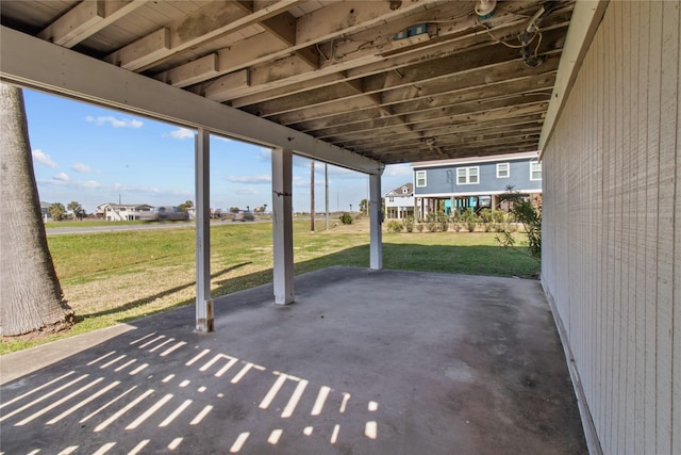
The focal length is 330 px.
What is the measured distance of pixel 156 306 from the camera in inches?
203

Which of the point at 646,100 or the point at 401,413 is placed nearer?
the point at 646,100

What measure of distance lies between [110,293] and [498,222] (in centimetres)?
1497

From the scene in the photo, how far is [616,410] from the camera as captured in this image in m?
1.41

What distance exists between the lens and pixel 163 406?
2.30m

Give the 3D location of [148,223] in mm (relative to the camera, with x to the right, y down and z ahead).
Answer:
(-12088, -268, 20594)

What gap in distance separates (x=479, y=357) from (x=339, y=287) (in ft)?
10.9

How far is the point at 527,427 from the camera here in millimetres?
2002

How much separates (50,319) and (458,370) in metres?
4.73

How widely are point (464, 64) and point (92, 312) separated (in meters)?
5.84

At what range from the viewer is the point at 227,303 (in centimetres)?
506

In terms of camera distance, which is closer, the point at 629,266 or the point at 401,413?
the point at 629,266

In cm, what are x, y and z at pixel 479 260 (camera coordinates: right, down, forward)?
(379, 90, 894)

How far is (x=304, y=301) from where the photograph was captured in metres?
5.09

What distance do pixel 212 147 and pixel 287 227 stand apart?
1.60m

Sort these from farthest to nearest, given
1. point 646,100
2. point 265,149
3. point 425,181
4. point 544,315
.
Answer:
1. point 425,181
2. point 265,149
3. point 544,315
4. point 646,100

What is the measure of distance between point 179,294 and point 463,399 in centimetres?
524

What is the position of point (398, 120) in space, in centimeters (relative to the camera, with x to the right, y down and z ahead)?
(80, -146, 450)

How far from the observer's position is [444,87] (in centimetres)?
331

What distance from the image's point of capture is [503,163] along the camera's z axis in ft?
56.3

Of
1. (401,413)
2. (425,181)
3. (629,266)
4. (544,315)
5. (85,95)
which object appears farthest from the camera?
(425,181)

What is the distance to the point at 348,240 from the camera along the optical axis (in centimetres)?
1554
